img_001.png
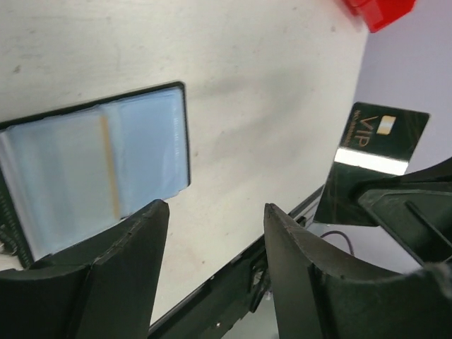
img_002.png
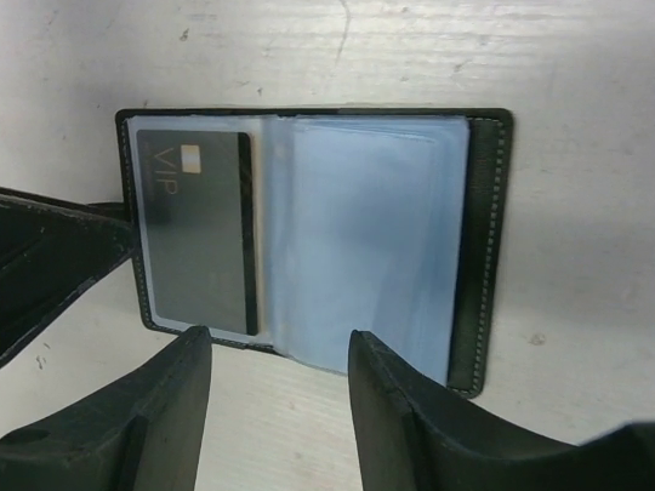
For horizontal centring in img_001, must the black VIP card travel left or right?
Left
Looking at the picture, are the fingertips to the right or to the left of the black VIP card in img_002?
Right
